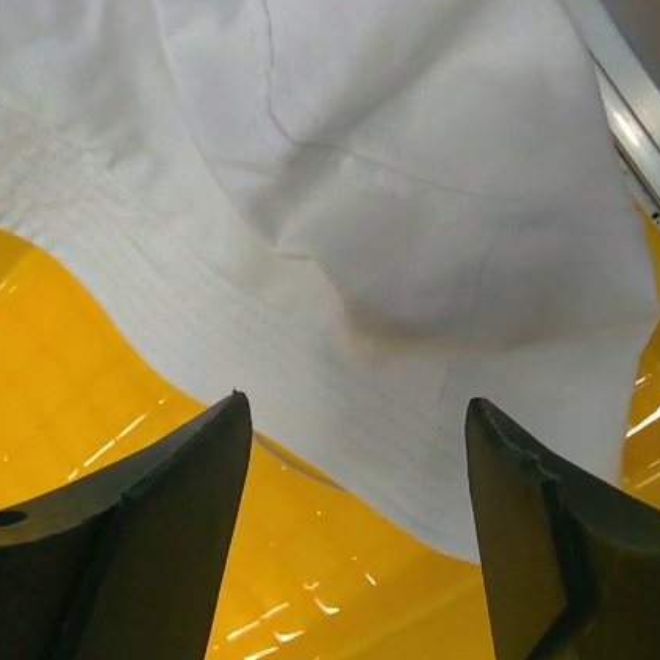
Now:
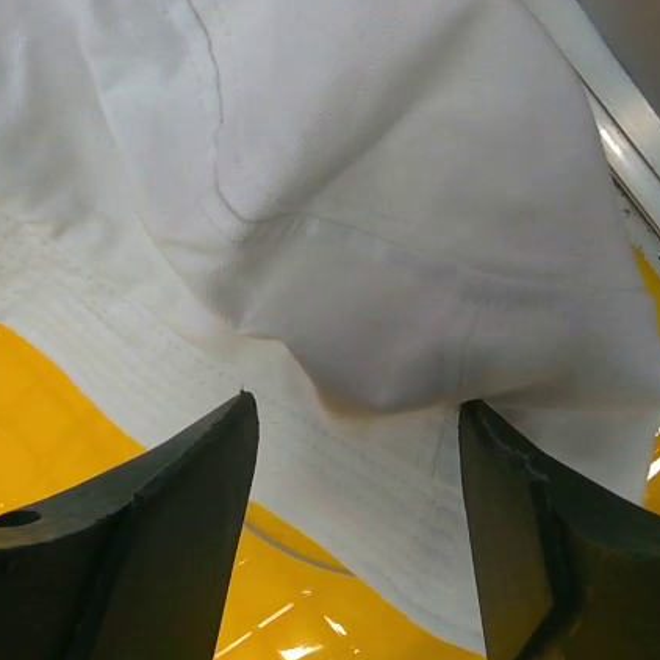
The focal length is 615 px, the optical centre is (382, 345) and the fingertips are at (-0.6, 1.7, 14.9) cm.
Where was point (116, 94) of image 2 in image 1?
[178, 39]
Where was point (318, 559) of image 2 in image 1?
[330, 479]
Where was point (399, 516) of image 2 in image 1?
[407, 443]
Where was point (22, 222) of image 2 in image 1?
[83, 151]
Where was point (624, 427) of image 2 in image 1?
[614, 345]
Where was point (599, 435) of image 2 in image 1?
[593, 354]
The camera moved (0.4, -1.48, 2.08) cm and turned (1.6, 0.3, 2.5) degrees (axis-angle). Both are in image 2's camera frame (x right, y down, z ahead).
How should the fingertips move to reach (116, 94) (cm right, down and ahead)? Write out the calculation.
Same point in image 1: (178, 39)
Lens distortion: small
Without the rotation = (178, 39) rotated by (-1.6, -0.3, -2.5) degrees = (164, 69)
Shift in x = 164 - 116 = 48 px
Pixels from centre = 164 - 382 = -218 px
Depth = (focal length * move right - pixels from centre * move ahead) / shift = (615 * 0.4 - (-218) * 2.08) / 48 = (246 - (-453.44)) / 48 = 699.44 / 48 = 14.6 cm
Right of the camera = (x - centre x) * depth / focal length = (116 - 382) * 14.6 / 615 = -6.3 cm
Down from the camera = (y - centre y) * depth / focal length = (94 - 345) * 14.6 / 615 = -6.0 cm
Offset = (right, down, depth) - fingertips = (-6.3, -6.0, 14.6) - (-0.6, 1.7, 14.9) = (-5.7, -7.7, -0.3) cm
Between the fingers? no
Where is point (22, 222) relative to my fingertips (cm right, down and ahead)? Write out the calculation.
Same point in image 1: (83, 151)
Lens distortion: small
Without the rotation = (83, 151) rotated by (-1.6, -0.3, -2.5) degrees = (74, 182)
Shift in x = 74 - 22 = 52 px
Pixels from centre = 74 - 382 = -308 px
Depth = (focal length * move right - pixels from centre * move ahead) / shift = (615 * 0.4 - (-308) * 2.08) / 52 = (246 - (-640.64)) / 52 = 886.64 / 52 = 17.1 cm
Right of the camera = (x - centre x) * depth / focal length = (22 - 382) * 17.1 / 615 = -10.0 cm
Down from the camera = (y - centre y) * depth / focal length = (222 - 345) * 17.1 / 615 = -3.4 cm
Offset = (right, down, depth) - fingertips = (-10.0, -3.4, 17.1) - (-0.6, 1.7, 14.9) = (-9.4, -5.1, 2.2) cm
Between the fingers? no
